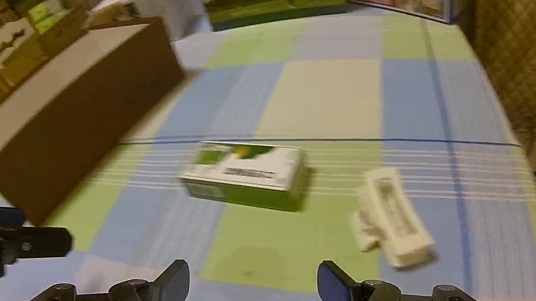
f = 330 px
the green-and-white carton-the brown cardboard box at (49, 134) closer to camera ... The green-and-white carton
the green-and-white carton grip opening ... 6.0 cm
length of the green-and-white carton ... 11.5 cm
